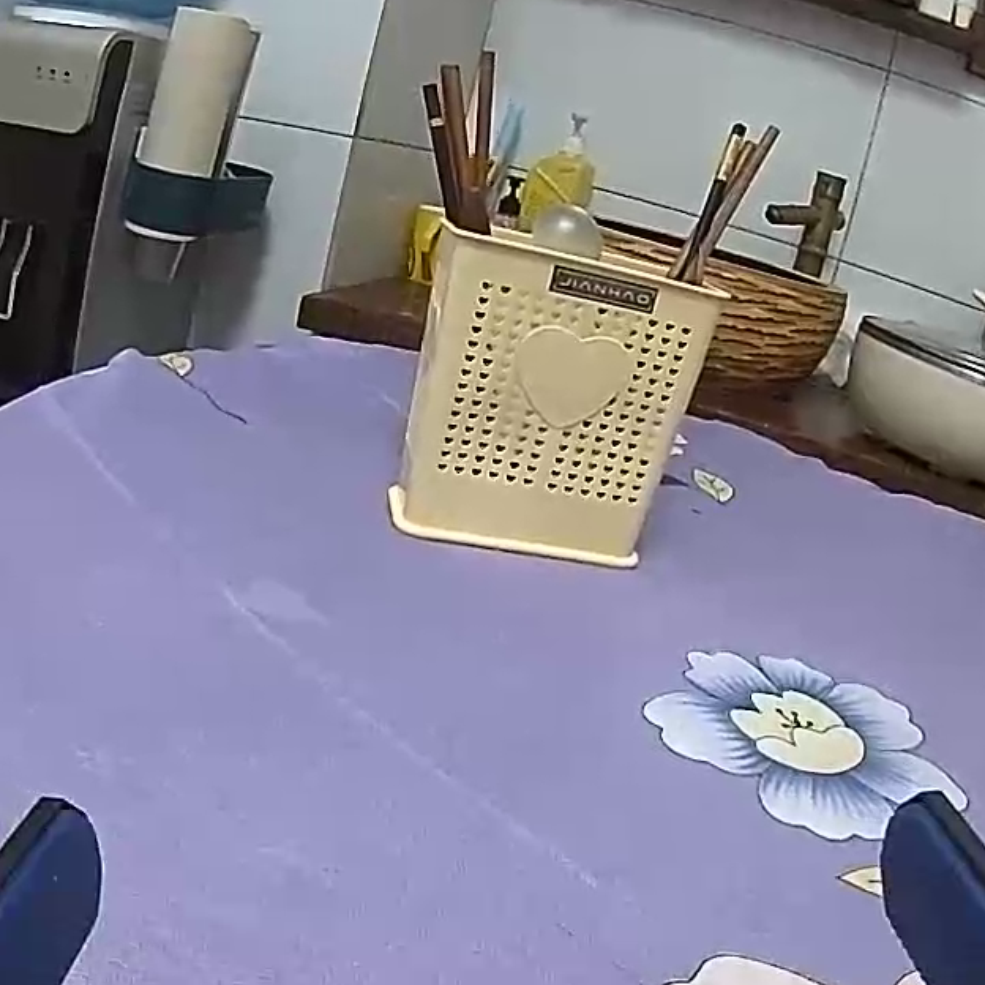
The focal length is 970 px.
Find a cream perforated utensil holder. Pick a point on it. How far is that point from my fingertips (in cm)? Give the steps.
Where the fingertips would meet: at (483, 775), depth ≈ 13.1 cm
Cream perforated utensil holder: at (561, 368), depth ≈ 46.6 cm
Forward = object depth − fingertip depth = 46.6 − 13.1 = 33.5 cm
Right of the fingertips ≈ 3.7 cm
Down from the fingertips ≈ -10.9 cm
Distance = √(forward² + right² + down²) = √(33.5² + 3.7² + (-10.9)²) = 35.4 cm
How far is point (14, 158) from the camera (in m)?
0.84
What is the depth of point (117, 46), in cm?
79.5
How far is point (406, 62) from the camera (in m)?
1.11
